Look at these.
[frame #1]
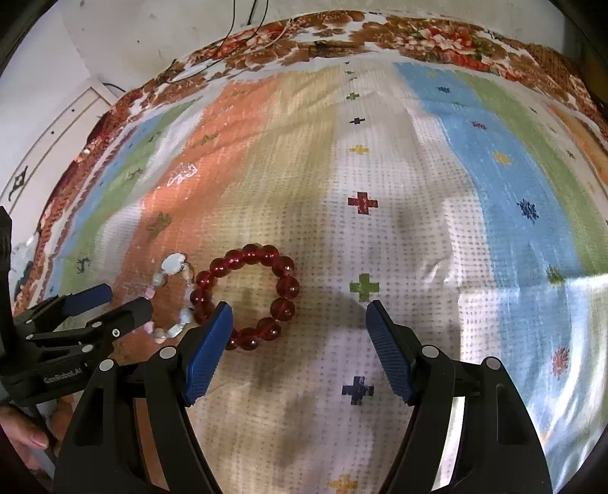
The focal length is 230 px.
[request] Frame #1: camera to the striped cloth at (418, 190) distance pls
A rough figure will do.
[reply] 6 in
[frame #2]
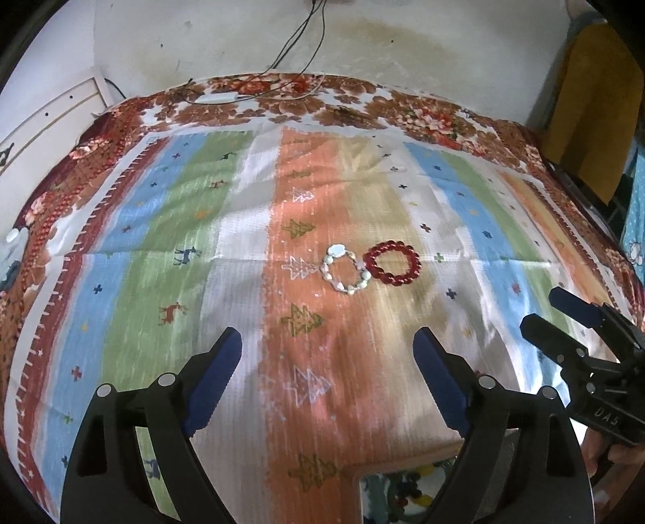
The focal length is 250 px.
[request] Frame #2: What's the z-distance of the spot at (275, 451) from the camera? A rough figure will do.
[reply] 6 in
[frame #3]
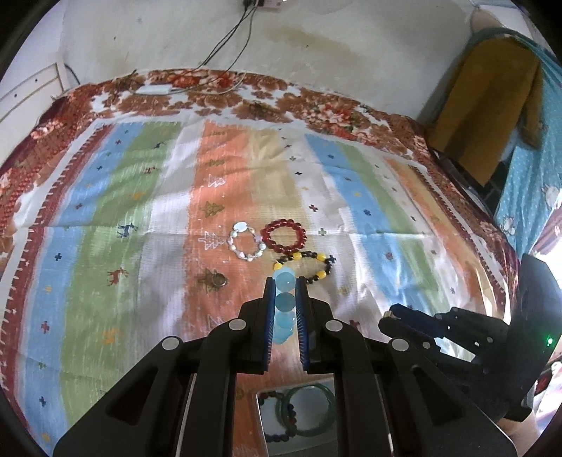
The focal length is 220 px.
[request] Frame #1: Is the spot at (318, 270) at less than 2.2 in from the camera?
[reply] no
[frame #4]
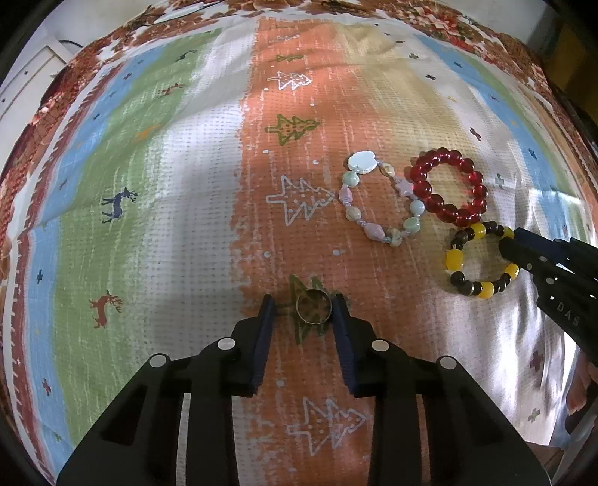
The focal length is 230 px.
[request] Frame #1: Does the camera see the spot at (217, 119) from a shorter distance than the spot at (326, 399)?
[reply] no
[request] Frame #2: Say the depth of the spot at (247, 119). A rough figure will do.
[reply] 22 in
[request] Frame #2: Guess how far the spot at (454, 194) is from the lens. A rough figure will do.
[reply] 18 in
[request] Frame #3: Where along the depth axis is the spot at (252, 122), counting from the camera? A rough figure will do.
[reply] 24 in
